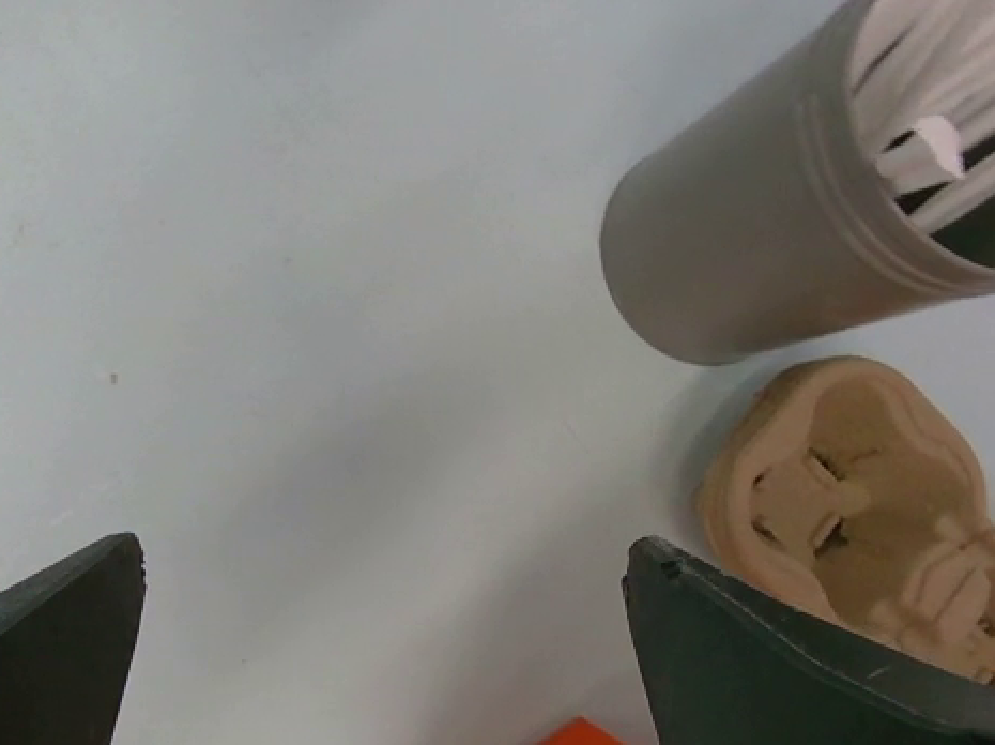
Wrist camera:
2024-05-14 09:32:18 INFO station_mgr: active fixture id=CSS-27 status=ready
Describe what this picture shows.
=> Two dark gripper fingers reach over a pale surface with a grey cup of thin white sticks, a tan moulded pulp tray and the corner of something red.
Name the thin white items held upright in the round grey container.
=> Paper-wrapped straws or sticks
How far must you still advance to be level with the tan pulp cup carrier at [882, 521]?
=> about 12.6 centimeters
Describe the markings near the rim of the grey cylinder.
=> Raised ridges run around it just below the rim.
With respect to the gripper, is the tan pulp cup carrier at [882, 521] located on the left or on the right?
=> right
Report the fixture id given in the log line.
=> CSS-27
